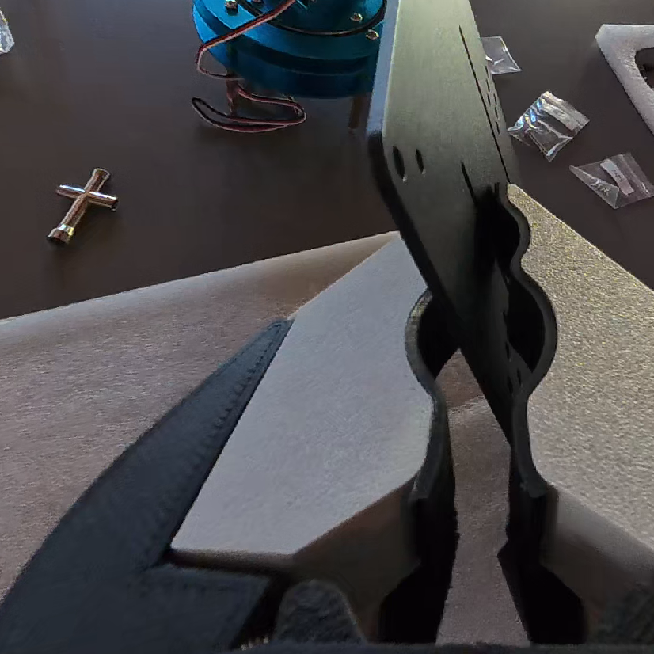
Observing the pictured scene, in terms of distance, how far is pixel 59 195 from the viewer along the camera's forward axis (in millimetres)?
358

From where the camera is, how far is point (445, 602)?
0.931ft

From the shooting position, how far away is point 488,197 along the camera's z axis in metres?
0.128

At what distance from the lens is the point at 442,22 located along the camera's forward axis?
0.119 metres

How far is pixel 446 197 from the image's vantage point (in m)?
0.104

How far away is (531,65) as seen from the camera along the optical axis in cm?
44.4

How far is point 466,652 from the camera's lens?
0.182 feet

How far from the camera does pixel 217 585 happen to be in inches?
2.76

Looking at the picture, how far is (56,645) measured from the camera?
0.070m
